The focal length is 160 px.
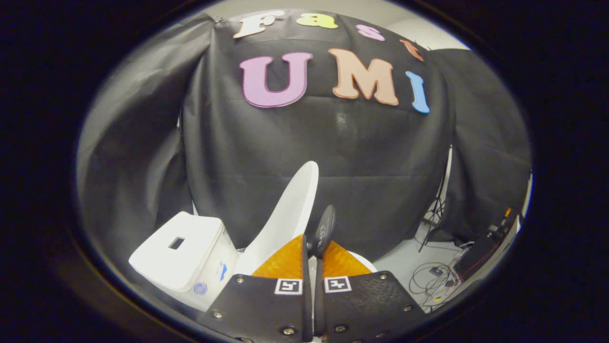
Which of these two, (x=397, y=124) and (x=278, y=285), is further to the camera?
(x=397, y=124)

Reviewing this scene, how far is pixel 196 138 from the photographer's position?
49.1 cm

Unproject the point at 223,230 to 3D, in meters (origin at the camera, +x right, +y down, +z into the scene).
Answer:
(-0.271, 0.192, 0.419)

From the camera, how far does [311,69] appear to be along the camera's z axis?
1.740 ft

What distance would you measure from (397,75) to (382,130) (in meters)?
0.420

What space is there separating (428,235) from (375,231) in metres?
0.702

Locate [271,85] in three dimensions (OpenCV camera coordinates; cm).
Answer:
(-16.4, -46.6, 55.6)

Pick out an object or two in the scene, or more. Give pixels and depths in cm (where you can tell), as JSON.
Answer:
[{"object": "stand", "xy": [435, 214]}, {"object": "small dark oval handle", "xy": [325, 229]}, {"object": "pale floor", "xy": [404, 259], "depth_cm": 77.5}, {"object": "toilet lid", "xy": [288, 216]}]

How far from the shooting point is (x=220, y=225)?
0.413 meters

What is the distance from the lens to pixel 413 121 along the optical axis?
25.37 inches

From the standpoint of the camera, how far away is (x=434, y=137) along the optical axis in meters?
0.663

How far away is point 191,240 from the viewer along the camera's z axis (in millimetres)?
288

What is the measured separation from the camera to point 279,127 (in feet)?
2.004

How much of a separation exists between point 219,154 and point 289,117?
0.353m

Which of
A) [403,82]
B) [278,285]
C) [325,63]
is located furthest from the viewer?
[403,82]

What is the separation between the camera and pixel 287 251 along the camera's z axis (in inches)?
4.09

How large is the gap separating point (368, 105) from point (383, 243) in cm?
89.1

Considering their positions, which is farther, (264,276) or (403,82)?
(403,82)
